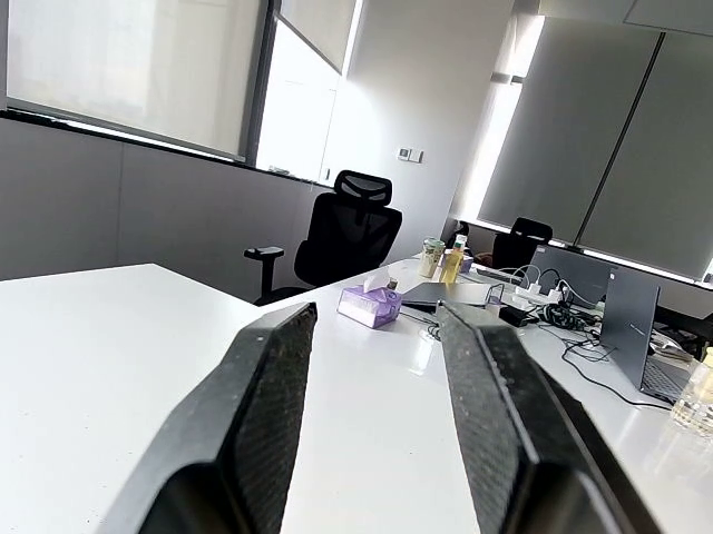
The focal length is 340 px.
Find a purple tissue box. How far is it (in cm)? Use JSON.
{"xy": [374, 308], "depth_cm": 68.8}
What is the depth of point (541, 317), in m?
1.12
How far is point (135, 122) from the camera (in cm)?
127.9
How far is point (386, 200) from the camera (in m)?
1.77
